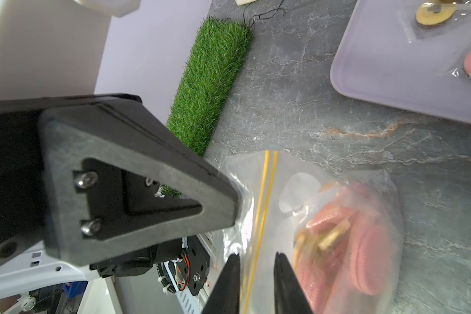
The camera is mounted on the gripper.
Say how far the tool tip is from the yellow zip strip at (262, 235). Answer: 18 mm
